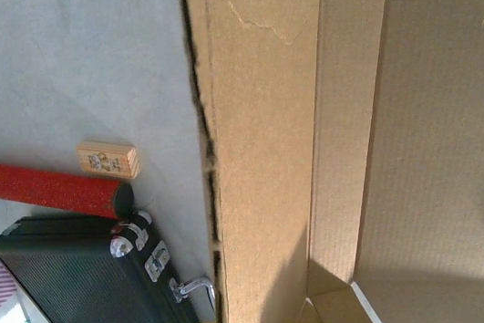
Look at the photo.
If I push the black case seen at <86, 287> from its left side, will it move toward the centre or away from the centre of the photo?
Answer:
Toward the centre.
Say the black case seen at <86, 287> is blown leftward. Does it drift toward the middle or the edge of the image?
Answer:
The edge.
